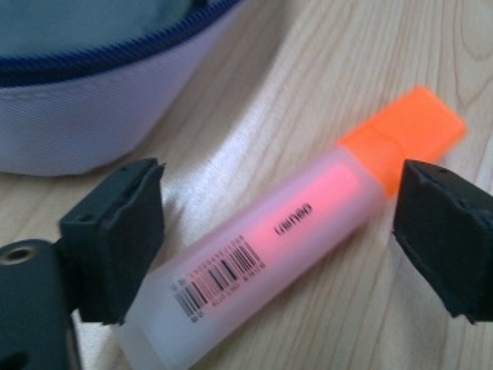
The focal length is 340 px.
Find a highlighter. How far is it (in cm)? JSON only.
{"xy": [207, 289], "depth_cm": 8.5}
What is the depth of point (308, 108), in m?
0.126
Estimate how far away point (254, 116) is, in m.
0.123
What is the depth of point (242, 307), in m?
0.086
